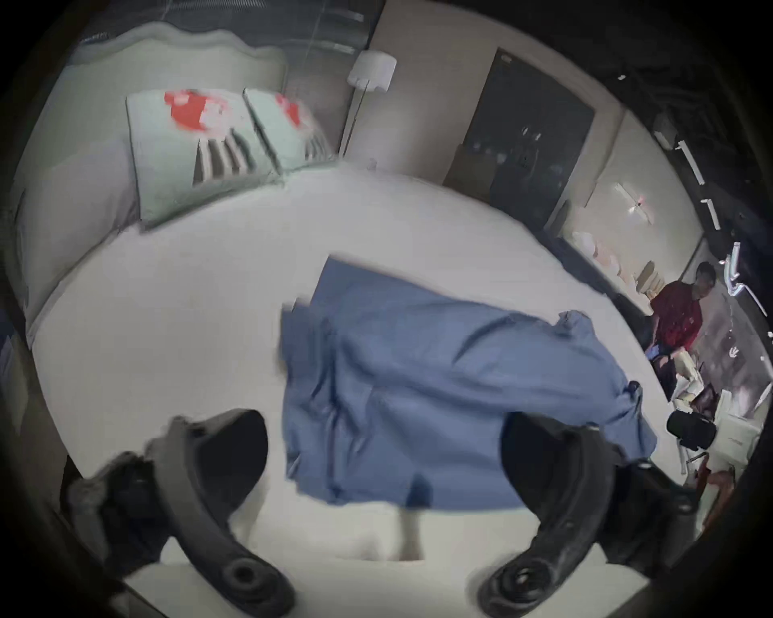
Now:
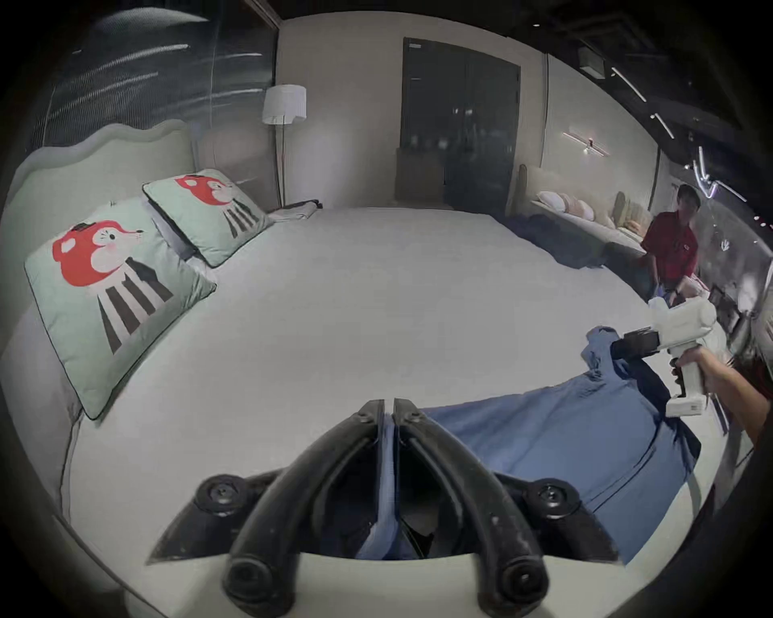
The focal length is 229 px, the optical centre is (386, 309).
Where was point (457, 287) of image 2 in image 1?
[476, 241]
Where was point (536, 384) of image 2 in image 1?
[519, 306]
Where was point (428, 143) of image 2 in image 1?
[489, 150]
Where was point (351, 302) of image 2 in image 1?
[395, 218]
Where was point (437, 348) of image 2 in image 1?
[451, 258]
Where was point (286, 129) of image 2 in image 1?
[366, 94]
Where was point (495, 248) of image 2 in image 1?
[516, 239]
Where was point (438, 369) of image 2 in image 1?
[449, 266]
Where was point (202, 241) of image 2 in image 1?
[280, 148]
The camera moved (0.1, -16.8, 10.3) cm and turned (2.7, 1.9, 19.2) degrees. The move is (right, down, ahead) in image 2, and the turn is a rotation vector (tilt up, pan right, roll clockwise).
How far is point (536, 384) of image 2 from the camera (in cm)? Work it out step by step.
Same point in image 1: (519, 306)
Lens distortion: too large to triangulate
Depth ≈ 26.9 cm
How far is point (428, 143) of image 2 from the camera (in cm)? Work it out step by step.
Same point in image 1: (489, 150)
Lens distortion: too large to triangulate
Depth ≈ 207.3 cm
